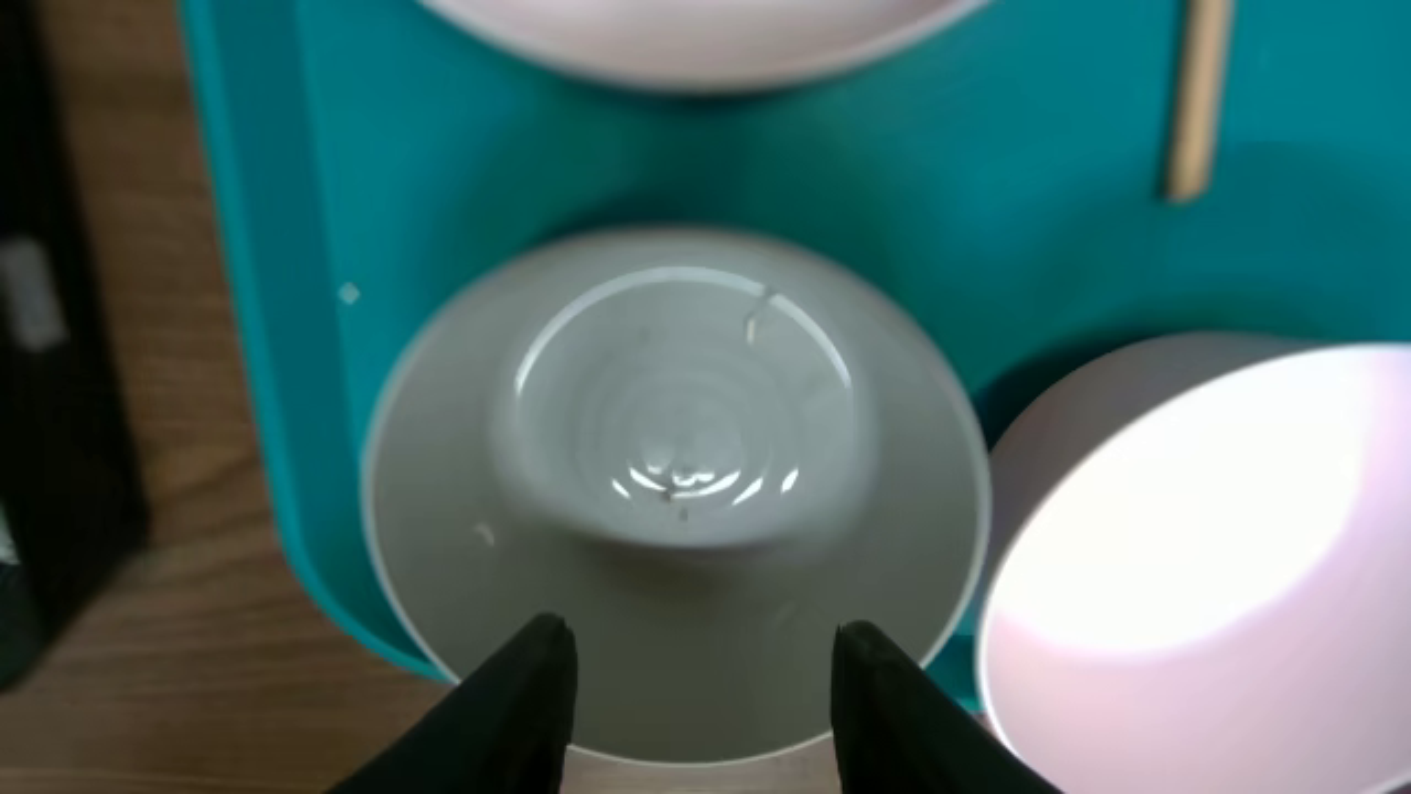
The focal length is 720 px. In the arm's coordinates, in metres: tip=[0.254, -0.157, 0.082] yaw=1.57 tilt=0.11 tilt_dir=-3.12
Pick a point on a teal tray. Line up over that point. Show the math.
Teal tray: pixel (957, 166)
Spot straight below the gripper: (707, 420)
Offset right in the image ≈ 0.054 m
Offset up in the image ≈ 0.059 m
Image right, in the arm's axes = (cos(yaw), sin(yaw)) = (cos(1.57), sin(1.57)) = (0.001, 1.000)
Image up, in the arm's axes = (-sin(yaw), cos(yaw)) = (-1.000, 0.001)
Move = offset right × image right + offset up × image up = 0.054 × (0.001, 1.000) + 0.059 × (-1.000, 0.001) = (-0.059, 0.054) m
Goal = tip + move = (0.254, -0.157) + (-0.059, 0.054) = (0.195, -0.103) m
Distance to move = √((-0.059)² + 0.054²) = 0.080 m
Lined up before moving (within 0.02 m)? 0.080 ≥ 0.02, so no
